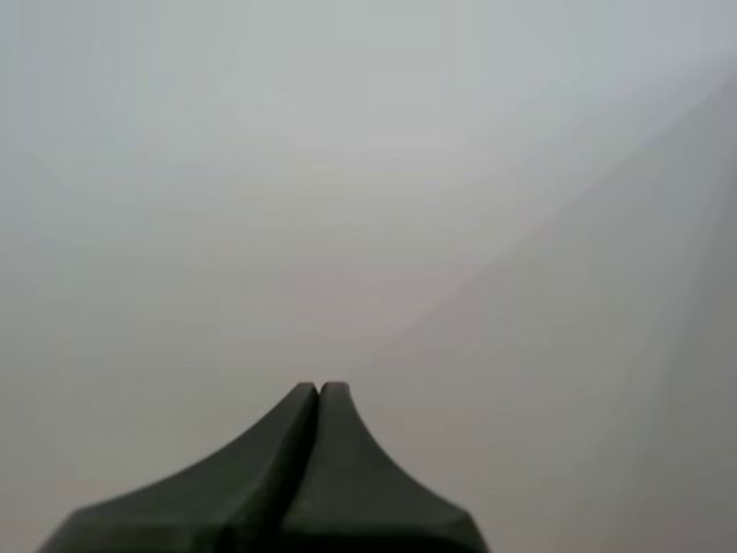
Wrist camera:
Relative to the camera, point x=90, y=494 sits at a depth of 52.7 cm.
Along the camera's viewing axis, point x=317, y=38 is 48.7 cm out.
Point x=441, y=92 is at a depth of 48.3 cm.
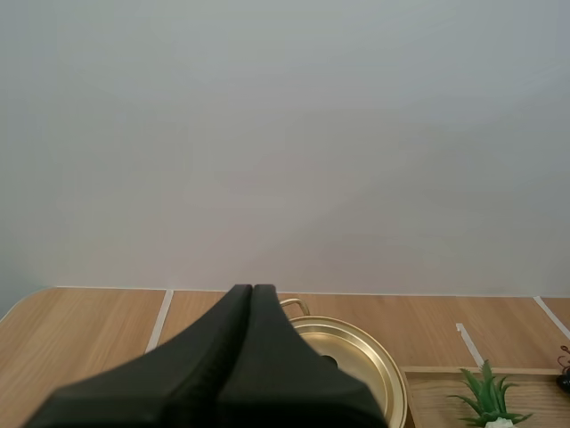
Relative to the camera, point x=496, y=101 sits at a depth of 40.5 cm.
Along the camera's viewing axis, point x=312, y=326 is 41.6 cm out.
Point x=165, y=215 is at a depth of 47.9 cm.
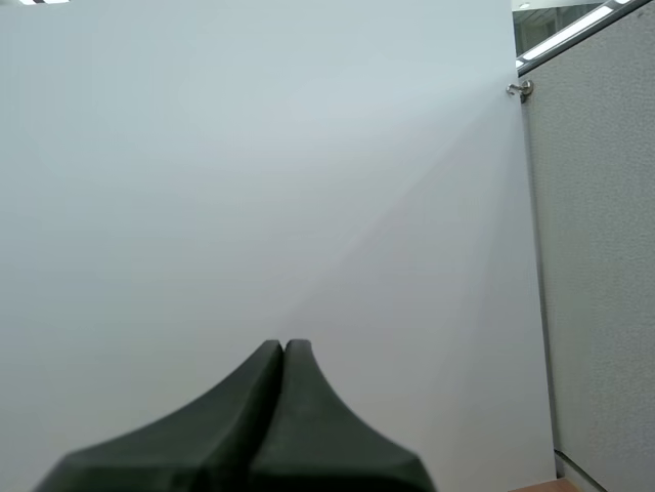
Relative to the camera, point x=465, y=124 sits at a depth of 56.1 cm.
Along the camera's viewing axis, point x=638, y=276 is 46.1 cm out.
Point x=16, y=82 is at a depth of 46.6 cm.
